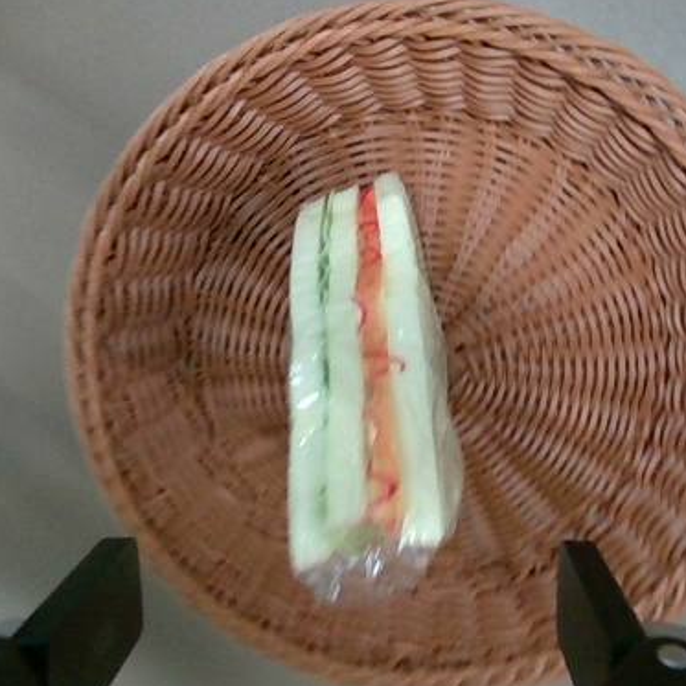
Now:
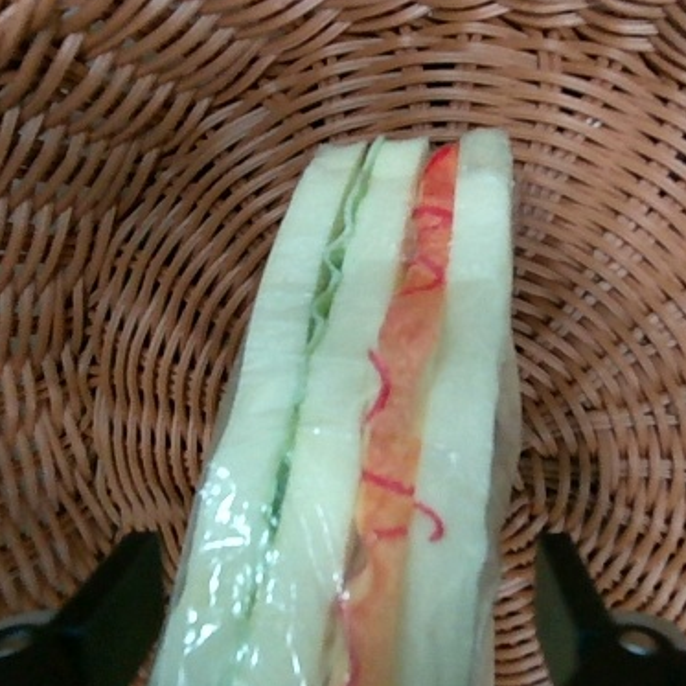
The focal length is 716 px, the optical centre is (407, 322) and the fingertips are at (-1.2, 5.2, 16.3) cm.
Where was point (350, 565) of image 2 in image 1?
[365, 393]
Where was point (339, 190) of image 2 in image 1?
[317, 225]
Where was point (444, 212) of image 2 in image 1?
[374, 222]
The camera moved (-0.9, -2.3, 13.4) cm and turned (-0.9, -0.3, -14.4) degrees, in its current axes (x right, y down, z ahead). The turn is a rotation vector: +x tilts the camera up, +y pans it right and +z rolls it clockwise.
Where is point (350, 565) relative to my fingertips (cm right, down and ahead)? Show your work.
Match in image 1: (365, 393)
Lens distortion: small
With the camera's turn undone = (365, 393) rotated by (0.9, 0.3, 14.4) degrees = (354, 370)
Disparity in y = 370 - 565 = -195 px
Pixels from centre = 370 - 322 = 48 px
Depth = (focal length * move down - pixels from centre * move ahead) / disparity = (716 * (-2.3) - 48 * 13.4) / (-195) = (-1646.8 - 643.2) / (-195) = -2290 / (-195) = 11.7 cm
Right of the camera = (x - centre x) * depth / focal length = (350 - 407) * 11.7 / 716 = -0.9 cm
Down from the camera = (y - centre y) * depth / focal length = (565 - 322) * 11.7 / 716 = 4.0 cm
Offset = (right, down, depth) - fingertips = (-0.9, 4.0, 11.7) - (-1.2, 5.2, 16.3) = (0.3, -1.2, -4.6) cm
Between the fingers? no
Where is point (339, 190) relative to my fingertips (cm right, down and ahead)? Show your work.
Match in image 1: (317, 225)
Lens distortion: small, but the shift is too small to rely on once the turn is undone
Estimated depth: about 15.6 cm
Right of the camera = (x - centre x) * depth / focal length = (339 - 407) * 15.6 / 716 = -1.5 cm
Down from the camera = (y - centre y) * depth / focal length = (190 - 322) * 15.6 / 716 = -2.9 cm
Offset = (right, down, depth) - fingertips = (-1.5, -2.9, 15.6) - (-1.2, 5.2, 16.3) = (-0.3, -8.1, -0.7) cm
Between the fingers? no
